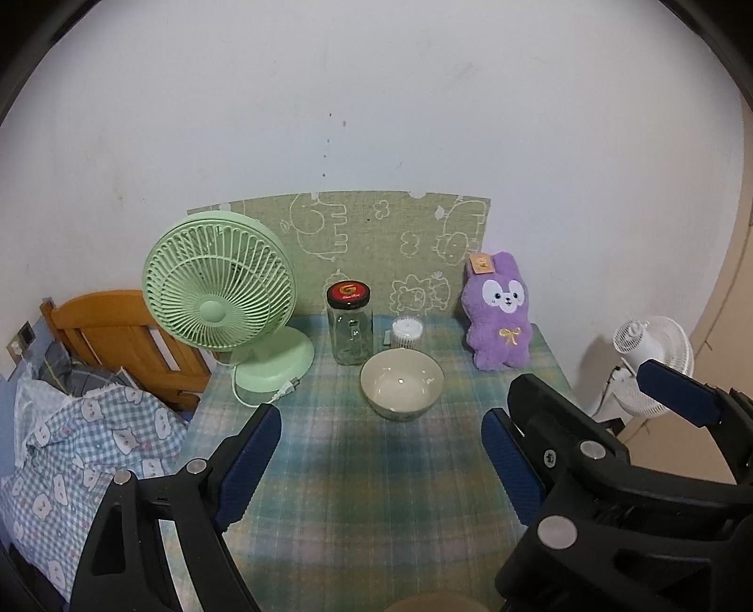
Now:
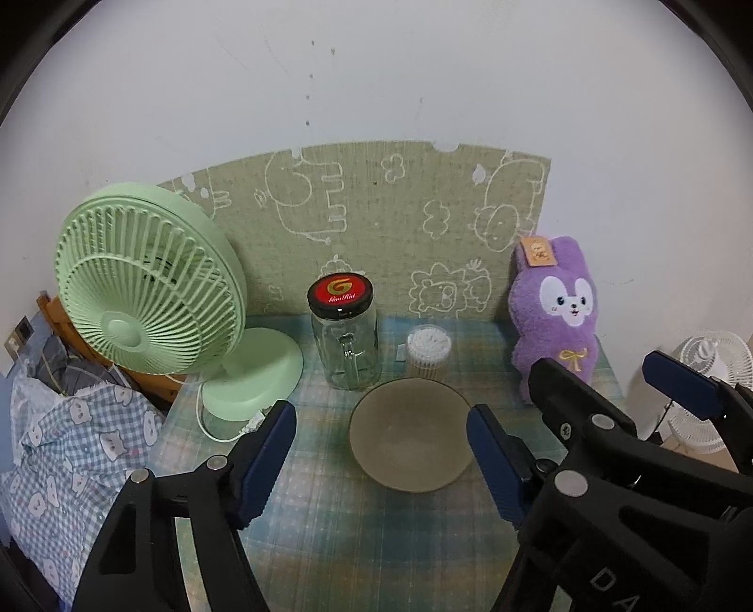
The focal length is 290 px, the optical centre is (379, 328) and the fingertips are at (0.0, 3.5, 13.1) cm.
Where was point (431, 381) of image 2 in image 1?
[412, 350]
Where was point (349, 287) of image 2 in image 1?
[354, 289]
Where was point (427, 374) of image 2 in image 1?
[408, 347]
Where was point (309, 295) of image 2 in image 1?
[328, 294]
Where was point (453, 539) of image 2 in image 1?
[436, 457]
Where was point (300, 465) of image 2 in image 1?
[321, 416]
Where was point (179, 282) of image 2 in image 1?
[260, 273]
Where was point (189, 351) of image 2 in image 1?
[259, 322]
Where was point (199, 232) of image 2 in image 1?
[273, 242]
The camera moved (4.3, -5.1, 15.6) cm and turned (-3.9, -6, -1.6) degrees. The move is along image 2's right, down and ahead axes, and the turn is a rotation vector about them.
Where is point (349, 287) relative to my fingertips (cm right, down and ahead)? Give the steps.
In image 1: (354, 289)
Lens distortion: small
Corrected for the turn = (354, 289) rotated by (3.9, 6, 1.6) degrees = (386, 269)
Disparity in x = 386 - 349 = 37 px
Pixels from centre = 386 - 379 = 7 px
Depth = (focal length · move right - pixels from centre · move ahead) / disparity = (290 · 4.3 - 7 · 15.6) / 37 = (1247 - 109.2) / 37 = 1137.8 / 37 = 30.8 cm
Right of the camera = (x - centre x) · depth / focal length = (349 - 379) · 30.8 / 290 = -3.2 cm
Down from the camera = (y - centre y) · depth / focal length = (287 - 328) · 30.8 / 290 = -4.4 cm
Offset = (right, down, depth) - fingertips = (-3.2, -4.4, 30.8) - (0.0, 3.5, 13.1) = (-3.2, -7.9, 17.7) cm
Is that point where the fingertips would close? no
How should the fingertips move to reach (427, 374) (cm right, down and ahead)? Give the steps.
In image 1: (408, 347)
Lens distortion: small
Corrected for the turn = (408, 347) rotated by (3.9, 6, 1.6) degrees = (439, 329)
Disparity in y = 329 - 374 = -45 px
Pixels from centre = 329 - 328 = 1 px
Depth = (focal length · move down - pixels from centre · move ahead) / disparity = (290 · (-5.1) - 1 · 15.6) / (-45) = (-1479 - 15.6) / (-45) = -1494.6 / (-45) = 33.2 cm
Right of the camera = (x - centre x) · depth / focal length = (427 - 379) · 33.2 / 290 = 5.5 cm
Down from the camera = (y - centre y) · depth / focal length = (374 - 328) · 33.2 / 290 = 5.3 cm
Offset = (right, down, depth) - fingertips = (5.5, 5.3, 33.2) - (0.0, 3.5, 13.1) = (5.5, 1.8, 20.1) cm
Is that point where the fingertips would close? no
